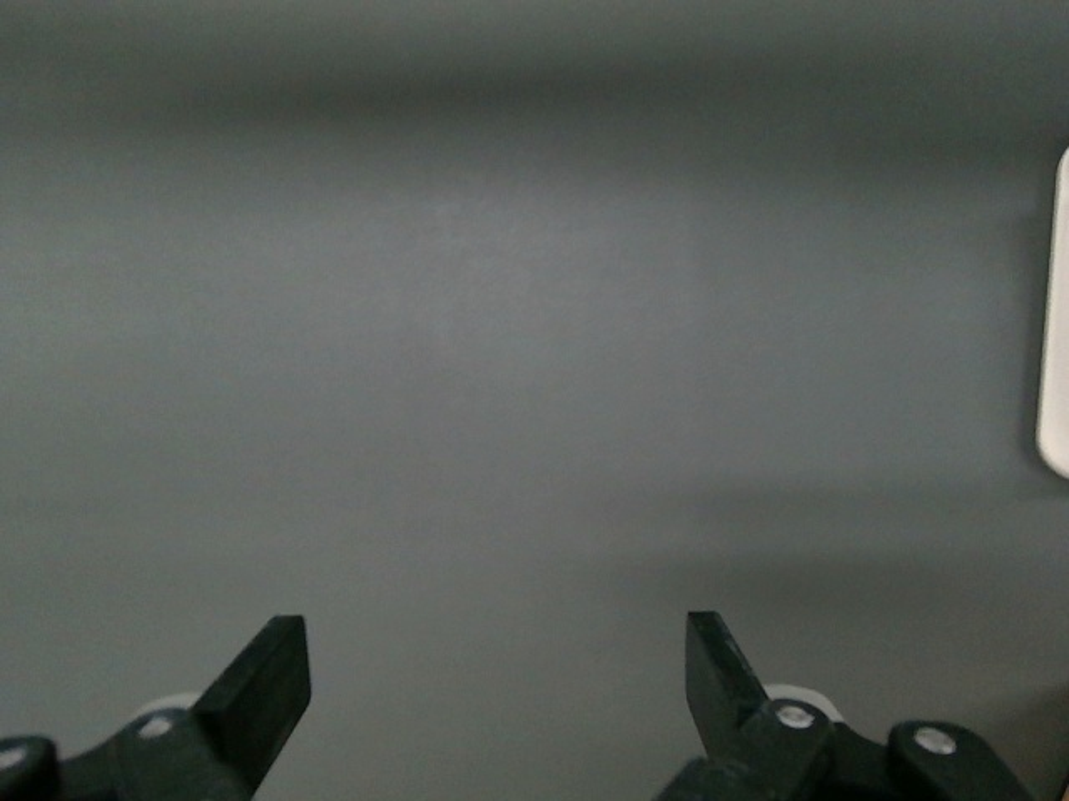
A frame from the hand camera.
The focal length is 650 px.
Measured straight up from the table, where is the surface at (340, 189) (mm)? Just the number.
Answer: 0
